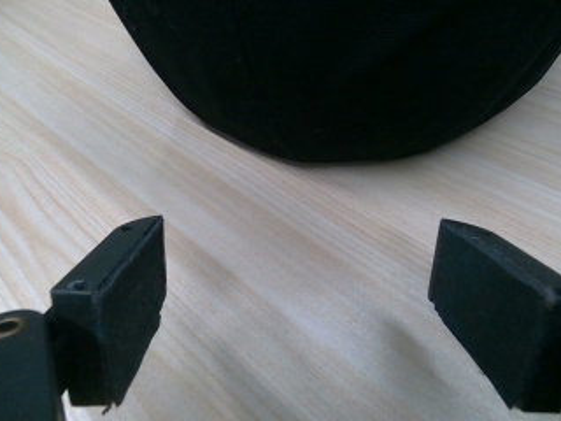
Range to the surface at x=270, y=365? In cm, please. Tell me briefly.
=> Approximately 10.8 centimetres.
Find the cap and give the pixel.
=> x=346, y=72
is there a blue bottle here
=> no
